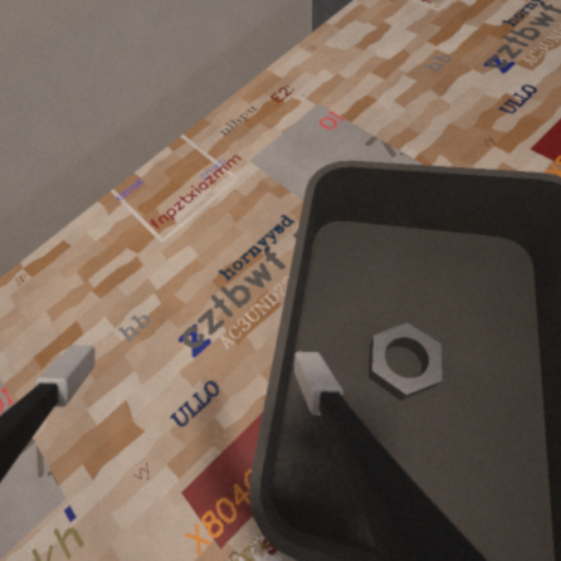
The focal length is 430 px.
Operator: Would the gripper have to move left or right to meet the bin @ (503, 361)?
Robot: right
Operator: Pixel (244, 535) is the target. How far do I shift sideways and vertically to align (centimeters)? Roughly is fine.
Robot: 2 cm right / 15 cm down
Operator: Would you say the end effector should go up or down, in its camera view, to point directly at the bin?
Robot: down
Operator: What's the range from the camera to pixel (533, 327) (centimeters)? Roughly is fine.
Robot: 27 cm
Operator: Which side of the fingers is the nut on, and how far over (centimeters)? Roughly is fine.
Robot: 13 cm right
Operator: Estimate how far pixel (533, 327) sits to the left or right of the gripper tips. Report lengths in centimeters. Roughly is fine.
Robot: 21 cm right
